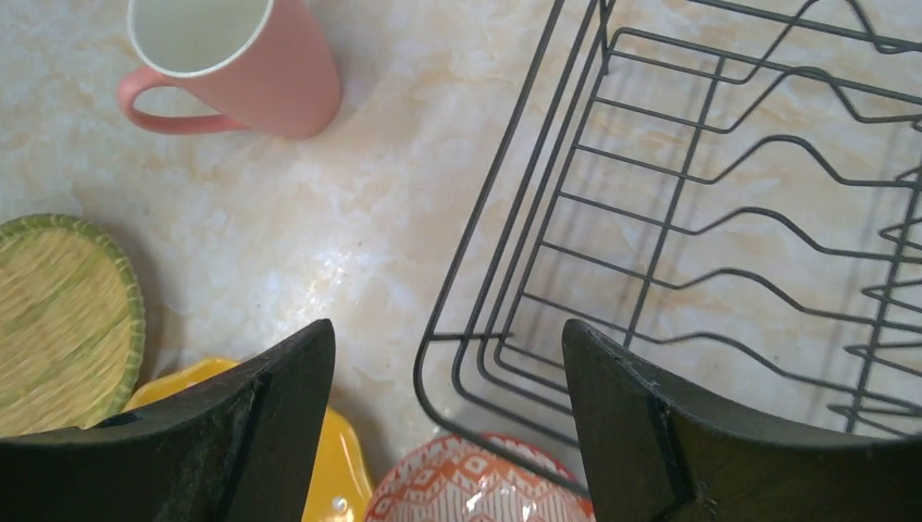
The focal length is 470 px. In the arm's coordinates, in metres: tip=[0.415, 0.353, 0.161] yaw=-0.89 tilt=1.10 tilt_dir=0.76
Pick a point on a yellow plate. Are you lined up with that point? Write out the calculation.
Yellow plate: at (340, 484)
Where the gripper would land if it went straight down: (488, 348)
Offset right in the picture ≈ -0.086 m
Offset up in the picture ≈ -0.077 m
Picture right, in the arm's axes = (cos(yaw), sin(yaw)) = (cos(-0.89), sin(-0.89)) = (0.629, -0.777)
Picture up, in the arm's axes = (-sin(yaw), cos(yaw)) = (0.777, 0.629)
Move = offset right × picture right + offset up × picture up = -0.086 × (0.629, -0.777) + (-0.077) × (0.777, 0.629) = (-0.114, 0.018) m
New position = tip + move = (0.415, 0.353) + (-0.114, 0.018) = (0.301, 0.371) m
Distance to move = √((-0.114)² + 0.018²) = 0.115 m
Lined up (within 0.02 m)? 0.115 ≥ 0.02, so no
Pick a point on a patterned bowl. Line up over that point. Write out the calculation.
Patterned bowl: at (452, 483)
Where the gripper would land if it went straight down: (488, 348)
Offset right in the picture ≈ -0.019 m
Offset up in the picture ≈ -0.073 m
Picture right, in the arm's axes = (cos(yaw), sin(yaw)) = (cos(-0.89), sin(-0.89)) = (0.629, -0.777)
Picture up, in the arm's axes = (-sin(yaw), cos(yaw)) = (0.777, 0.629)
Move = offset right × picture right + offset up × picture up = -0.019 × (0.629, -0.777) + (-0.073) × (0.777, 0.629) = (-0.069, -0.031) m
New position = tip + move = (0.415, 0.353) + (-0.069, -0.031) = (0.346, 0.322) m
Distance to move = √((-0.069)² + (-0.031)²) = 0.076 m
Lined up to begin with (within 0.02 m)? 0.076 ≥ 0.02, so no
